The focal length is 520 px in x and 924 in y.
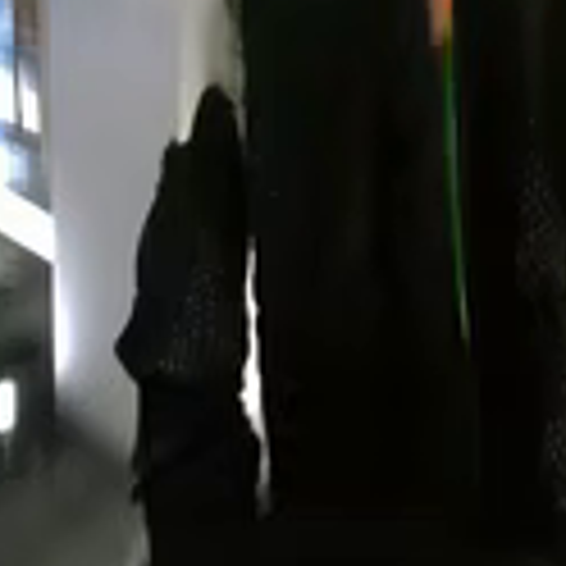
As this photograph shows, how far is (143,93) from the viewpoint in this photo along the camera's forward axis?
3.00m

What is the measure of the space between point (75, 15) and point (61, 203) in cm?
67.0

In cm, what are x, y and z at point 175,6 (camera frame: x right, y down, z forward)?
(-54.7, -81.8, 282.4)

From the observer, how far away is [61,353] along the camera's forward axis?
3.66 metres

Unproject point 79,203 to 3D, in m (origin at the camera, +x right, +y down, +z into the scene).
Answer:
(-1.205, -0.276, 3.380)

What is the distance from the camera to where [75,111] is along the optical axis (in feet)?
10.81

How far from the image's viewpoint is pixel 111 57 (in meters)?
3.08

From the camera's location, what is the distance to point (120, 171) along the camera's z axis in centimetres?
316.4

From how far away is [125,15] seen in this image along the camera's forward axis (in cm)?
299.3

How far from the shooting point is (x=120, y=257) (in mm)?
3254

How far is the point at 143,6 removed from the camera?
115.11 inches

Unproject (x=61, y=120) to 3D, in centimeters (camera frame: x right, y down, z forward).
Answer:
(-130.4, -55.2, 336.0)

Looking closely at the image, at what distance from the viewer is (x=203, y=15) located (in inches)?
113.97

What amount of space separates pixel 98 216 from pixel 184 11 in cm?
95.7
